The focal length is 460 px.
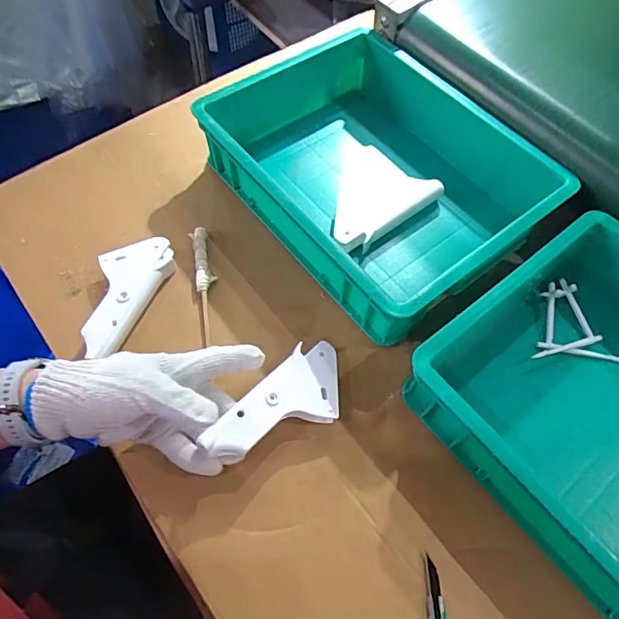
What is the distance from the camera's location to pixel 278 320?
467 mm

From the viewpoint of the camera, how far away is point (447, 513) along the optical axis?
1.270 feet

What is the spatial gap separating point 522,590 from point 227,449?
10.12 inches

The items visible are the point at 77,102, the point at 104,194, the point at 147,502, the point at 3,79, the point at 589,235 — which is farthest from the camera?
the point at 77,102

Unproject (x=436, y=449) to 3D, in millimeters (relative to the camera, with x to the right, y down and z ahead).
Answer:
(112, 124, 408)

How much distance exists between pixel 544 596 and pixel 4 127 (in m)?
1.462

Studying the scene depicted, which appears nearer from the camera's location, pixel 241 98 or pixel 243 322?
pixel 243 322

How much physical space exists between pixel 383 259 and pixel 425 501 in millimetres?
247

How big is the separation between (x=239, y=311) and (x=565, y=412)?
331 millimetres

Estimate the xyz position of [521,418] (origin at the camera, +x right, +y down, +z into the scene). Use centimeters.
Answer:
(19.8, 10.2, 43.2)

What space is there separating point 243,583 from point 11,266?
39.3cm

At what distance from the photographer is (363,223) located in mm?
499

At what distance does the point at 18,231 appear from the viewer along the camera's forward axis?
1.646 ft

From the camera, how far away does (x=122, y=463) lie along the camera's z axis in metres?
0.397

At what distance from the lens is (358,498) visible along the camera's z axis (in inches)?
15.48

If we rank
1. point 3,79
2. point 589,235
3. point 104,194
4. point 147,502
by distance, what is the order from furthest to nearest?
1. point 3,79
2. point 104,194
3. point 589,235
4. point 147,502

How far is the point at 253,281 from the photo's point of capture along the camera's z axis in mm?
490

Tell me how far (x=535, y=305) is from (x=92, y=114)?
4.163ft

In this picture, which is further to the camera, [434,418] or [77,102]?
[77,102]

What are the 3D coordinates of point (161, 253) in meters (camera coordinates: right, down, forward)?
(-0.157, -0.059, 0.490)

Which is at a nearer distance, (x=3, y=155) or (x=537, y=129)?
(x=537, y=129)

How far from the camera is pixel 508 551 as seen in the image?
1.228 feet

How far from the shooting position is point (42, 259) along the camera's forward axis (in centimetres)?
49.2
